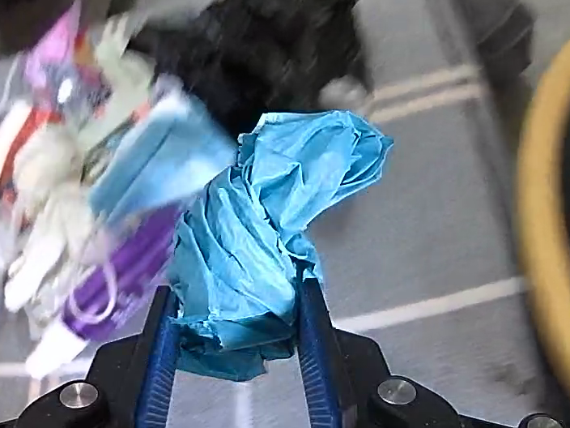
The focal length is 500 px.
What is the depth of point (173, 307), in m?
0.115
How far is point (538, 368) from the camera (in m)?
0.168
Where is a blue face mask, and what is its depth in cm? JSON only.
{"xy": [240, 258], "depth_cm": 12.2}
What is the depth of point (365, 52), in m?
0.296
